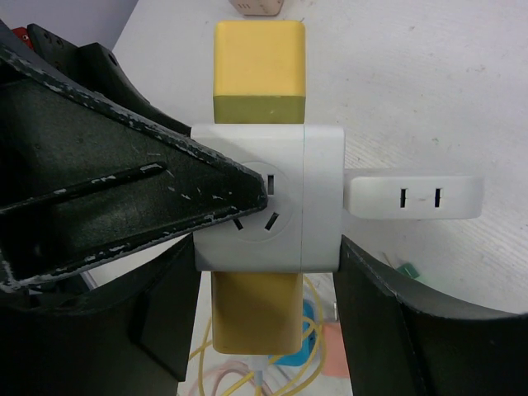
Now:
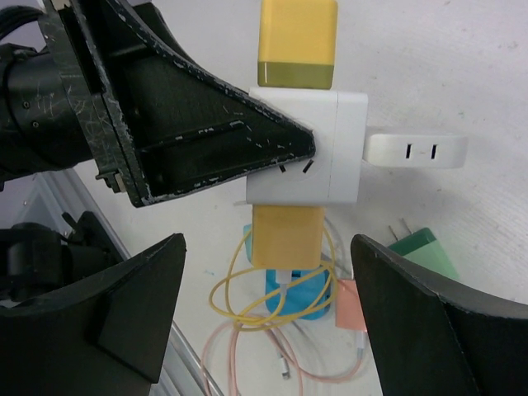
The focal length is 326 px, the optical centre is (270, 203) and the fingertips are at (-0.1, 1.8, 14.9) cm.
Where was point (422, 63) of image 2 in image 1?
[393, 90]
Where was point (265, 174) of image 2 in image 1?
[215, 233]
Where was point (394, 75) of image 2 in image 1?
[366, 102]
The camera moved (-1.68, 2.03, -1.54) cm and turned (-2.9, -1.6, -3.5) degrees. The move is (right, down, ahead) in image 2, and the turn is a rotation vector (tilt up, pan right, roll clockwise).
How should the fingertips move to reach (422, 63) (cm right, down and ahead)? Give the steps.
Match in image 1: (393, 90)
Lens distortion: small
Corrected for the turn = (393, 90) rotated by (2.9, 1.6, 3.5) degrees = (413, 78)
Shift in y = 78 - 63 = 15 px
Pixels from centre = 78 - 203 = -125 px
Depth = (focal length · move down - pixels from centre · move ahead) / shift = (326 · 2.03 - (-125) · (-1.54)) / 15 = (661.78 - 192.5) / 15 = 469.28 / 15 = 31.3 cm
Right of the camera ≈ 14.8 cm
Down from the camera ≈ -13.6 cm
From the fingertips = (right, down, depth) - fingertips = (14.8, -13.6, 31.3) - (-0.1, 1.8, 14.9) = (14.9, -15.4, 16.4) cm
Between the fingers? no
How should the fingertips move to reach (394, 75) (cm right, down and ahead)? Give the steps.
Match in image 1: (366, 102)
Lens distortion: small, but the shift is too small to rely on once the turn is undone
Estimated depth ≈ 31.8 cm
Right of the camera ≈ 12.3 cm
Down from the camera ≈ -12.6 cm
From the fingertips = (right, down, depth) - fingertips = (12.3, -12.6, 31.8) - (-0.1, 1.8, 14.9) = (12.4, -14.4, 16.9) cm
Between the fingers? no
